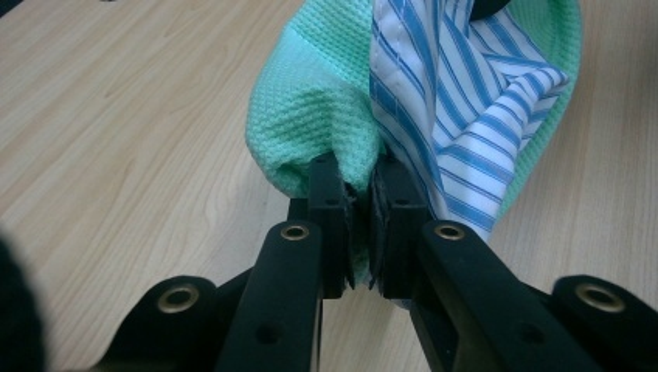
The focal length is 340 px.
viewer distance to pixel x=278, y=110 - 9.9 centimeters
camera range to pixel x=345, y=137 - 9.9 centimeters
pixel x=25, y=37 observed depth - 31.3 centimeters
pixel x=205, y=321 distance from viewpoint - 5.4 centimeters
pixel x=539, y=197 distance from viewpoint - 19.5 centimeters
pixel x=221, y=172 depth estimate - 22.2 centimeters
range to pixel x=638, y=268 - 17.2 centimeters
